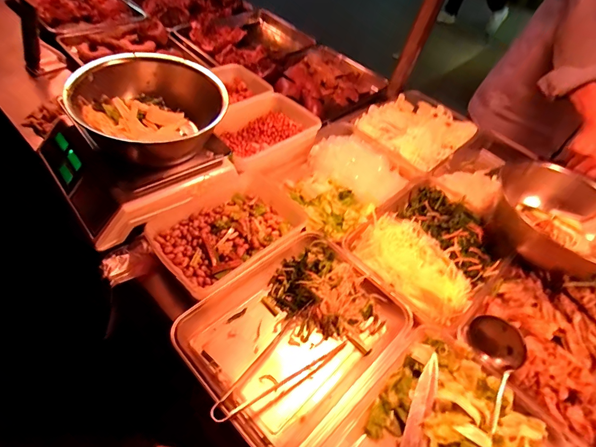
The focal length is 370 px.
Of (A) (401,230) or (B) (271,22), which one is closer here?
(A) (401,230)

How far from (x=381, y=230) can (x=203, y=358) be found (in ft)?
1.453

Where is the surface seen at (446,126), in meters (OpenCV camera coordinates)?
(0.419, -0.279, 1.099)

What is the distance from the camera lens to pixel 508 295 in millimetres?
772

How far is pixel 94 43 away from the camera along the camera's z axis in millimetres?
999

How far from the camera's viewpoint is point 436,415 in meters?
0.573

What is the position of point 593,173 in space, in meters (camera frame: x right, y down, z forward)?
(0.637, -0.109, 0.862)

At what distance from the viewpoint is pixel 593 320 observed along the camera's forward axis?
0.729 metres

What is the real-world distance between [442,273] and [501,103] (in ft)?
2.528

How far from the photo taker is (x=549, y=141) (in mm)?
1188

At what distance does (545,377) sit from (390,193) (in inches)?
17.15

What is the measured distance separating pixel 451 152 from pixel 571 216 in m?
0.301

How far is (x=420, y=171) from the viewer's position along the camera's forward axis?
3.056 feet

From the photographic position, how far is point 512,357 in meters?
0.620

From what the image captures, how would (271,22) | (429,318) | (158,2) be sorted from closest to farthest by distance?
(429,318)
(158,2)
(271,22)

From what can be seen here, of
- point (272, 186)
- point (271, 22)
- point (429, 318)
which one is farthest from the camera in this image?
point (271, 22)

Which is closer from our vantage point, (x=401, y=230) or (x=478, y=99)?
(x=401, y=230)

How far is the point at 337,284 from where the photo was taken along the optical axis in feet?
2.229

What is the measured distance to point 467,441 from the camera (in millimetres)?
540

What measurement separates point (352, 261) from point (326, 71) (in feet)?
2.319

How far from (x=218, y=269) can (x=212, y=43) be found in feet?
2.784

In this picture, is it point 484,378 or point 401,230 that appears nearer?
point 484,378

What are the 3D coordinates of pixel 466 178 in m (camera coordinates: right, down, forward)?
(0.424, -0.115, 0.978)
